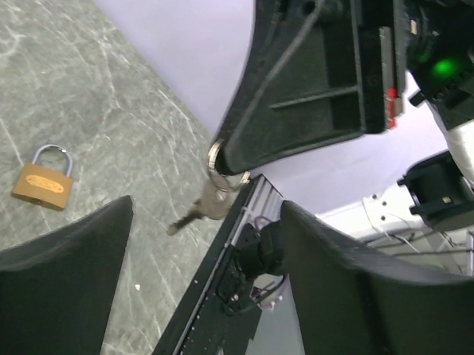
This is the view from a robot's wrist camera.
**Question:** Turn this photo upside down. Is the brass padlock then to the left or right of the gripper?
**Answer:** right

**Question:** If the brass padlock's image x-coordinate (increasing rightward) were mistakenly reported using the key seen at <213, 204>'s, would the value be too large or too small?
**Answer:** too large

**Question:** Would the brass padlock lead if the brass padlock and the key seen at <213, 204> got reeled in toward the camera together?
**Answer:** no

